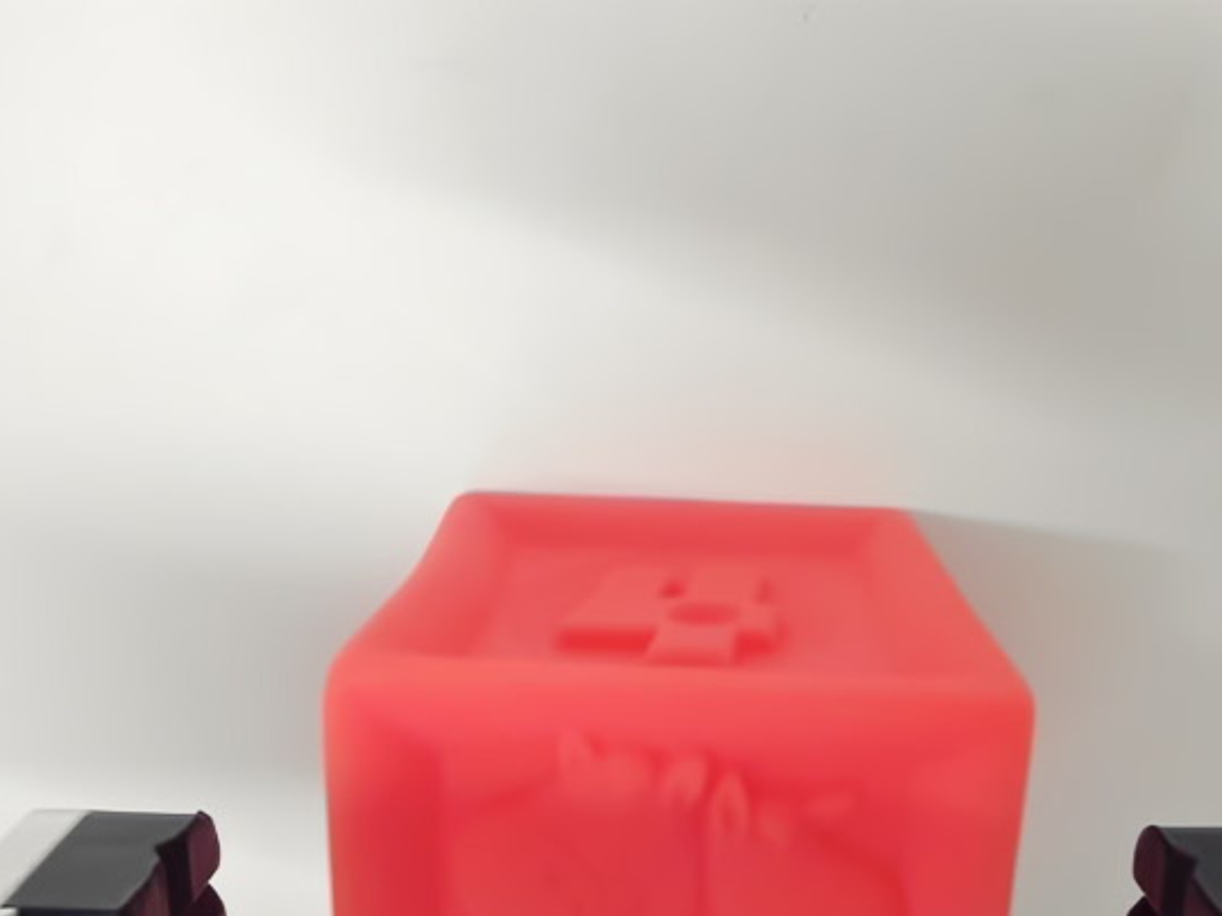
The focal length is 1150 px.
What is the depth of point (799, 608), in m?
0.112
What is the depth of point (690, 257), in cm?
12.8
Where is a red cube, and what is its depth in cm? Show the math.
Position in the image: (676, 765)
Edges: (329, 791), (1023, 791)
Size in the image = 1023 − 329 = 694 px
Physical size ≈ 5.5 cm
Distance from the camera = focal length × physical size / size in the image = 1150 × 5.5 / 694 = 9.1 cm
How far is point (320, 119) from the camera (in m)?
0.124
